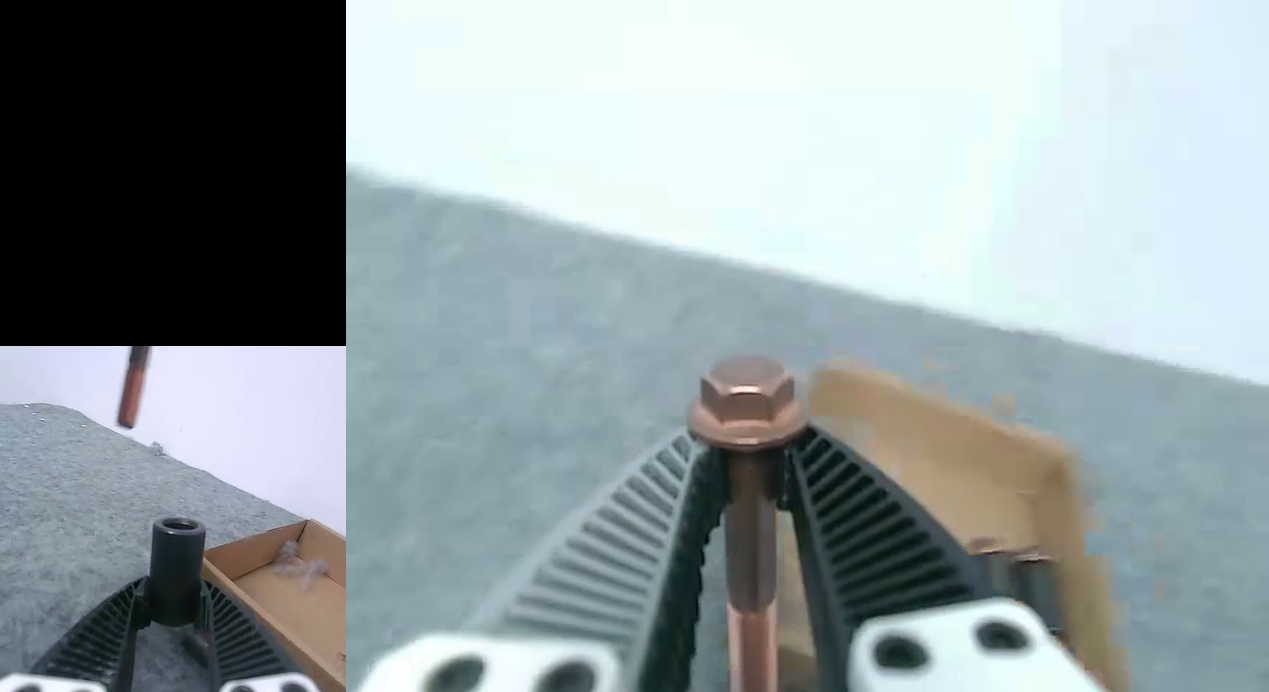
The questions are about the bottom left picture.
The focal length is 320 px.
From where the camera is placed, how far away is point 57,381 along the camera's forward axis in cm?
63.8

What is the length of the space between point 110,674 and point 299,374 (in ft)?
1.347

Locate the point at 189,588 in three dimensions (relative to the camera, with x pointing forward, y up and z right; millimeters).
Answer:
(118, -25, 6)

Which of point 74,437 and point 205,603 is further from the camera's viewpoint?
point 74,437

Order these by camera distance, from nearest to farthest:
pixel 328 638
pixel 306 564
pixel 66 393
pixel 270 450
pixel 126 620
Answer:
pixel 126 620
pixel 328 638
pixel 306 564
pixel 270 450
pixel 66 393

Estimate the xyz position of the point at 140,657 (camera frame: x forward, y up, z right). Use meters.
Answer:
(0.184, -0.077, -0.018)

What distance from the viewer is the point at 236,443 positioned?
460mm

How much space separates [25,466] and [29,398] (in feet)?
1.345

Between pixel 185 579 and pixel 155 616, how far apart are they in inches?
0.74

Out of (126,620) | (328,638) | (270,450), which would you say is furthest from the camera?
(270,450)

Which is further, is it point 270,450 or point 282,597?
point 270,450

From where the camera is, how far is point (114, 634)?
9.5 cm

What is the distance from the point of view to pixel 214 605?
109 mm

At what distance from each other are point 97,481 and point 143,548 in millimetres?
132

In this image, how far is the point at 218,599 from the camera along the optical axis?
0.112m

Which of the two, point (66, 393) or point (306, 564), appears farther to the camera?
point (66, 393)

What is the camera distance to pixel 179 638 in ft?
0.655

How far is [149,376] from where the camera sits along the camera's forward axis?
0.513 m

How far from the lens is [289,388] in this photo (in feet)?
1.308

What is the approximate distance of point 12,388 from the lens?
72.4 centimetres

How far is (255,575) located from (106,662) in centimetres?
21.1

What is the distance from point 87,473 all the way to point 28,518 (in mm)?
118

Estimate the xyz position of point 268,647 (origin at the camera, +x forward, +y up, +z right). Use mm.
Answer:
(85, -34, 25)
